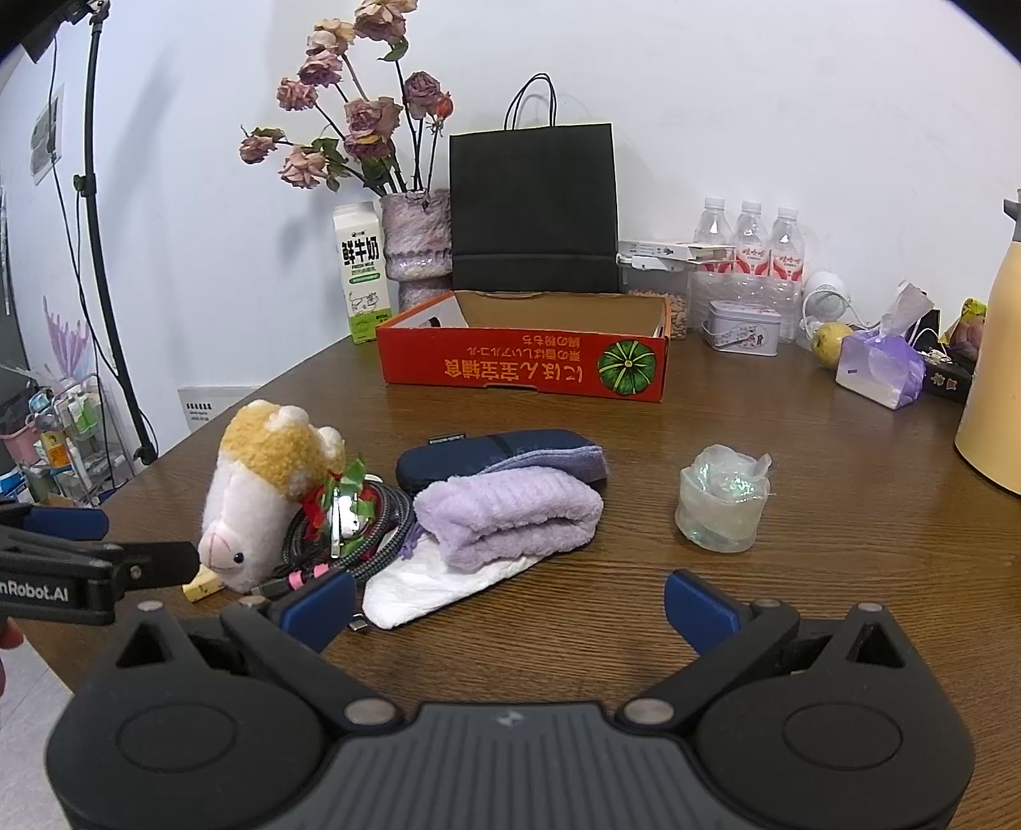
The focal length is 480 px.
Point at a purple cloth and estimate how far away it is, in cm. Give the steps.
Location: (533, 511)
Edge pixels: (428, 530), (600, 496)
Apparent size = √((600 - 428)² + (530 - 496)²) = 175 px
Physical size ≈ 10.0 cm
Depth = focal length · physical size / apparent size = 480 · 10.0 / 175 = 27.4 cm
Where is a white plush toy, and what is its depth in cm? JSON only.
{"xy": [271, 459], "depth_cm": 25.1}
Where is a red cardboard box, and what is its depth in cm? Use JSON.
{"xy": [568, 344], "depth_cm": 46.3}
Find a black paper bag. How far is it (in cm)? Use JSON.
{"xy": [533, 197], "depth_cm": 61.2}
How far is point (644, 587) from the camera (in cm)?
25.6
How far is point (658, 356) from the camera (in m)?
0.442
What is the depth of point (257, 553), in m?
0.246
